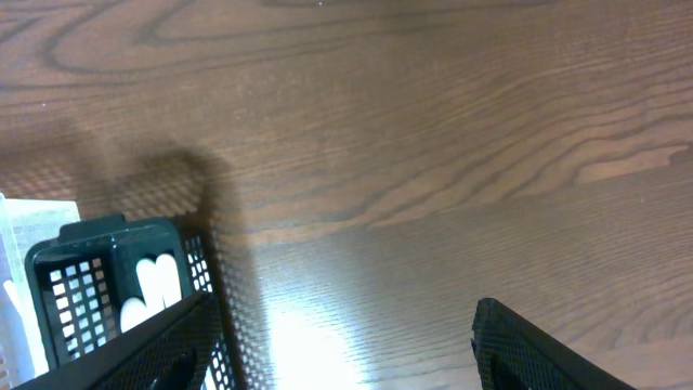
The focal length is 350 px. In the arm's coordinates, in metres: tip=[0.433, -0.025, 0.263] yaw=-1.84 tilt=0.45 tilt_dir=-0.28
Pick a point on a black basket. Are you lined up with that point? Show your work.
Black basket: at (80, 264)
Spot straight below the gripper: (343, 232)
Offset right in the picture ~ -0.248 m
Offset up in the picture ~ -0.029 m
Picture right, in the arm's axes = (cos(yaw), sin(yaw)) = (cos(-1.84), sin(-1.84)) = (-0.266, -0.964)
Picture up, in the arm's axes = (-sin(yaw), cos(yaw)) = (0.964, -0.266)
Move = offset right * picture right + offset up * picture up = -0.248 * (-0.266, -0.964) + (-0.029) * (0.964, -0.266) = (0.038, 0.247) m
New position = tip + move = (0.433, -0.025) + (0.038, 0.247) = (0.471, 0.222) m
Length of the move = sqrt(0.038**2 + 0.247**2) = 0.250 m
Lined up (within 0.02 m)? 0.250 >= 0.02, so no
